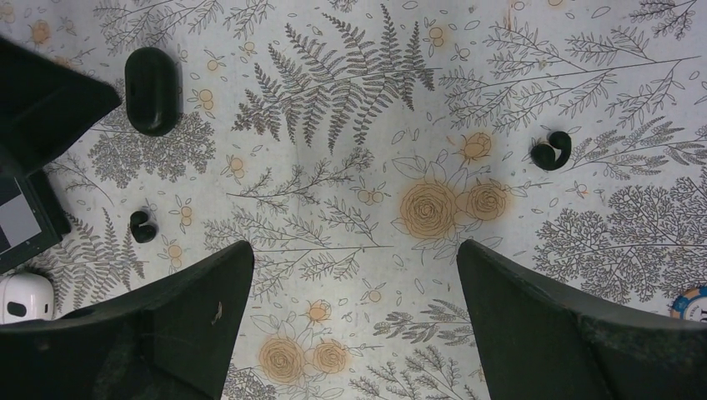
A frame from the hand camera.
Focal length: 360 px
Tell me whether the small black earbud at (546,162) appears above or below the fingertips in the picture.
Above.
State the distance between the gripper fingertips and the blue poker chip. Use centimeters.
24.4 cm.
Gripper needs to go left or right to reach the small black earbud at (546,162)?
Right.
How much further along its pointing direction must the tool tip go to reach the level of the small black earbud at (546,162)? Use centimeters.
9.4 cm.
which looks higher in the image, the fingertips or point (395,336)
The fingertips.
